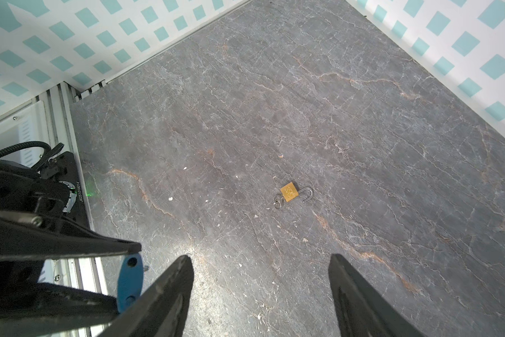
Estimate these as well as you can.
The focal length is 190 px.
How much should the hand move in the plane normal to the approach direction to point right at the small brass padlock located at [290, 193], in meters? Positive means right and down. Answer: 0.055, 0.104
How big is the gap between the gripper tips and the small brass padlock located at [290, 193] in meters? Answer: 0.236
